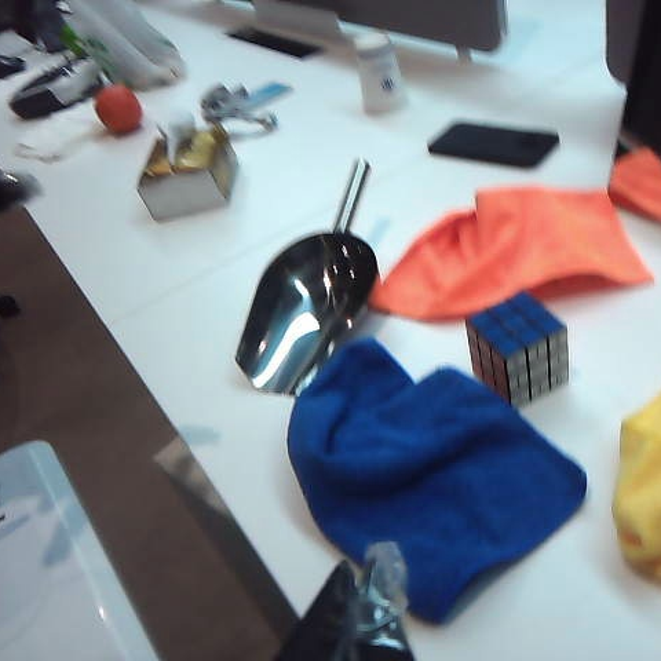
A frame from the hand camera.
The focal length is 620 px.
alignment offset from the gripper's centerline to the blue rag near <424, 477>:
0.3 in right, 9.3 in down.
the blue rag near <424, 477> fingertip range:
13.8 in.
